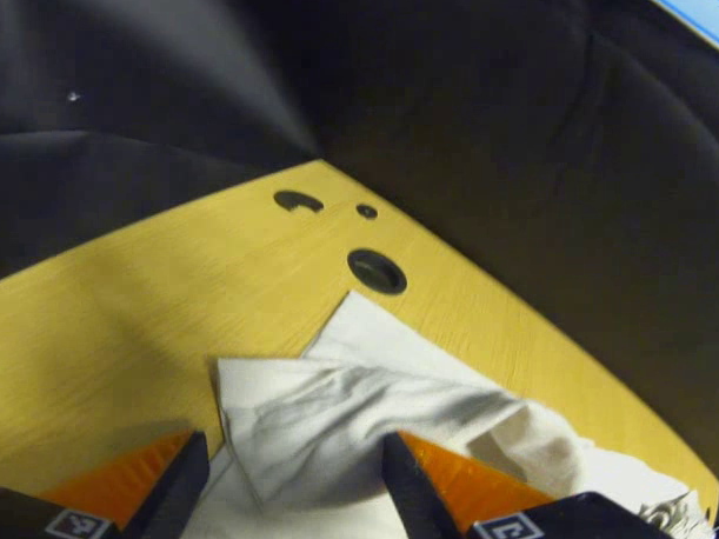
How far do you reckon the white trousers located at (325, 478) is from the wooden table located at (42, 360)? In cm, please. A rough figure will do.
16 centimetres
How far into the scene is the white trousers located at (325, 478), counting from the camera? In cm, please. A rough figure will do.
14 centimetres
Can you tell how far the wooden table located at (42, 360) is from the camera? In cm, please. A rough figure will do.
13 centimetres
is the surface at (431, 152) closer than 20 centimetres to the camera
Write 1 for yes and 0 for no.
0
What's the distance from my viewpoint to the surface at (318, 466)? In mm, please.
148 millimetres
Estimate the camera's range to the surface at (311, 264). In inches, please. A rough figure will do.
11 inches
